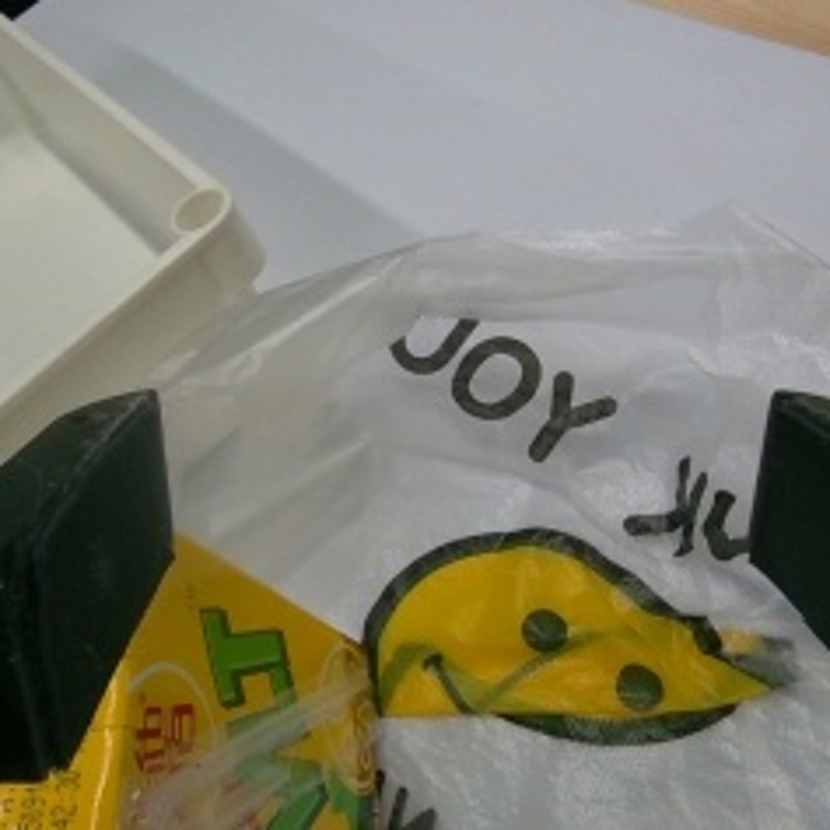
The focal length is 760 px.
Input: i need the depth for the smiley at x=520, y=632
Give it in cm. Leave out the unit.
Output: 20.4
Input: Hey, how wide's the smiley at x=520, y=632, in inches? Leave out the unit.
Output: 2.0
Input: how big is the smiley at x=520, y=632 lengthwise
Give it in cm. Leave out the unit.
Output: 10.5
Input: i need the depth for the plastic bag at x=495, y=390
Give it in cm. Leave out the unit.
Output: 23.0
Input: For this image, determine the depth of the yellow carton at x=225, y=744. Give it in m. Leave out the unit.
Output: 0.136
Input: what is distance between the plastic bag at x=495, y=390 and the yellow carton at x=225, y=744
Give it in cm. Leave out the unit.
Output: 12.9
